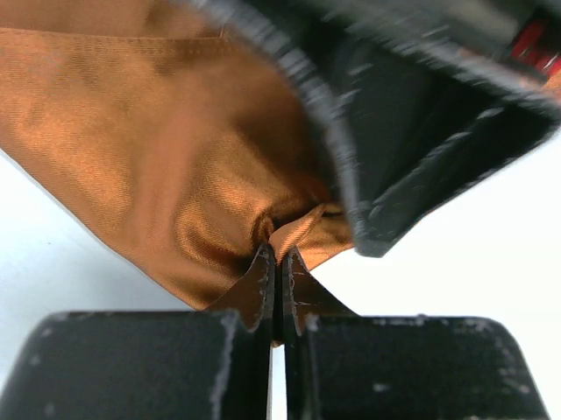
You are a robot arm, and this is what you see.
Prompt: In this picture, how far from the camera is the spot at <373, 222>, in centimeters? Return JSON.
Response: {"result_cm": 12.6}

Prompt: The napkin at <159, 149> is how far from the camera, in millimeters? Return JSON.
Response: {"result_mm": 149}

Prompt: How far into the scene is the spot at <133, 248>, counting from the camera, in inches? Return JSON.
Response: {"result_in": 5.7}

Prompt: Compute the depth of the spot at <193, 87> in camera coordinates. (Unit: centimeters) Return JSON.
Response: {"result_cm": 15.4}

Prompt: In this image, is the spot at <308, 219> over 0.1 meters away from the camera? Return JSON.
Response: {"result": true}

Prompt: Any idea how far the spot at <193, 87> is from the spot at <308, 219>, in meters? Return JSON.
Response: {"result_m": 0.079}

